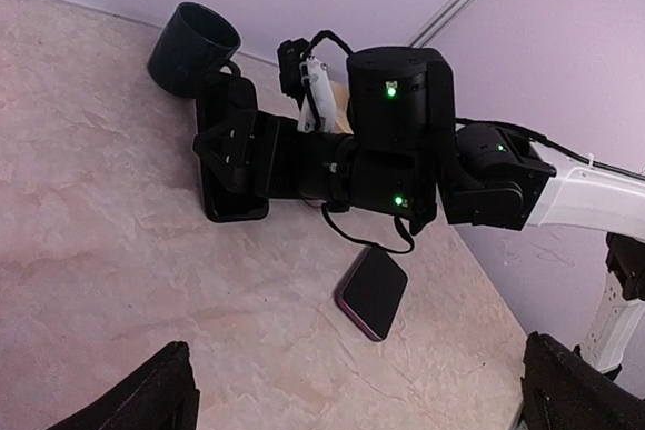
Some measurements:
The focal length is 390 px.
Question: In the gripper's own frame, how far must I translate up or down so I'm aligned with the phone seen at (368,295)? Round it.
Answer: down by 23 cm

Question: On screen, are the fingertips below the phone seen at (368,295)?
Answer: yes

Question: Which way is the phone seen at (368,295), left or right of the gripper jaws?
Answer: right

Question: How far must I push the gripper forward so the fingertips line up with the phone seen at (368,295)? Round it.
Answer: ~26 cm

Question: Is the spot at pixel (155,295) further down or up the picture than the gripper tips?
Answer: up

